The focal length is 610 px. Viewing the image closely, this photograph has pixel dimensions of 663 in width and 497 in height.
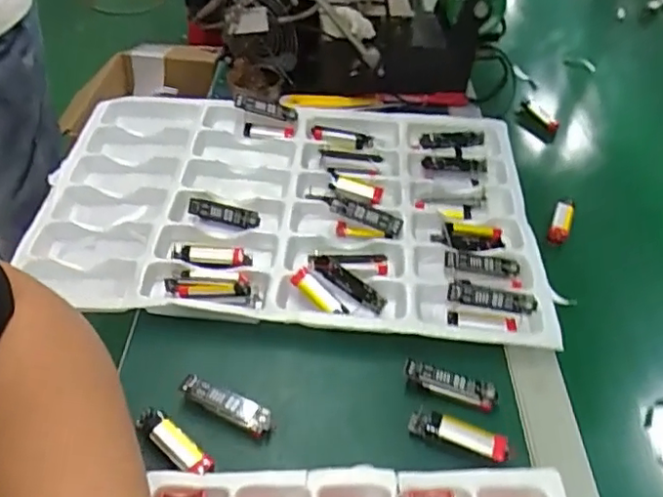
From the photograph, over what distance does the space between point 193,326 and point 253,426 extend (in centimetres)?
10.8

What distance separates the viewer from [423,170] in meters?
0.66

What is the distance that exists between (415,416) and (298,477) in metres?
0.10

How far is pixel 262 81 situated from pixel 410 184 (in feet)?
0.80

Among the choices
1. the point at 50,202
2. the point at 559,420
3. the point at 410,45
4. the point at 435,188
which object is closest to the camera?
the point at 559,420

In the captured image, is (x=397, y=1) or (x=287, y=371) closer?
(x=287, y=371)

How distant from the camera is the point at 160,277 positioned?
1.678 ft

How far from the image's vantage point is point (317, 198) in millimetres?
609

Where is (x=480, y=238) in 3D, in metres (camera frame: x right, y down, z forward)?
(0.141, -0.009, 0.576)

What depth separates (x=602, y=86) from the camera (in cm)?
113.6

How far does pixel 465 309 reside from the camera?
506mm

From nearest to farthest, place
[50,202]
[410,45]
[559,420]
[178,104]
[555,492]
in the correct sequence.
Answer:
[555,492] → [559,420] → [50,202] → [178,104] → [410,45]

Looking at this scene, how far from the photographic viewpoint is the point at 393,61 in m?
0.77

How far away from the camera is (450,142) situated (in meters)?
0.67

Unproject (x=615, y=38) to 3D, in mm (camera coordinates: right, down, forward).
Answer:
(516, -381, 1118)

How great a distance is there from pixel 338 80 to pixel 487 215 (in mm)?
269

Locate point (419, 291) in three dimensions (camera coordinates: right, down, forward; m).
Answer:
(0.074, 0.036, 0.516)

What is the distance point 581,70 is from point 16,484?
2.991ft

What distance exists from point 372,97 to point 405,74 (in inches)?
1.96

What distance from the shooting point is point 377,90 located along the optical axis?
0.79m

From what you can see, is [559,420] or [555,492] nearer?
[555,492]

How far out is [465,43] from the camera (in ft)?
2.55

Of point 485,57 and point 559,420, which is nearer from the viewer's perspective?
point 559,420
